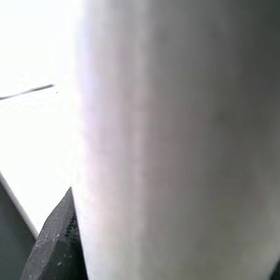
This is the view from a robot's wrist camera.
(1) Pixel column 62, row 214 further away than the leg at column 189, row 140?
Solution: yes
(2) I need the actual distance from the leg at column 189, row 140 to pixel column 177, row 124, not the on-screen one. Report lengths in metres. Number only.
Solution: 0.004
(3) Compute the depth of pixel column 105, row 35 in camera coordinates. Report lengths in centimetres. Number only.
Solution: 4.1
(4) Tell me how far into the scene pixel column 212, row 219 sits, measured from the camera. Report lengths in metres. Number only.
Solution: 0.052
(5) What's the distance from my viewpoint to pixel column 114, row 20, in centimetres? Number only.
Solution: 4.0
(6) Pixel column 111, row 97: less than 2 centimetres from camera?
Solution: no
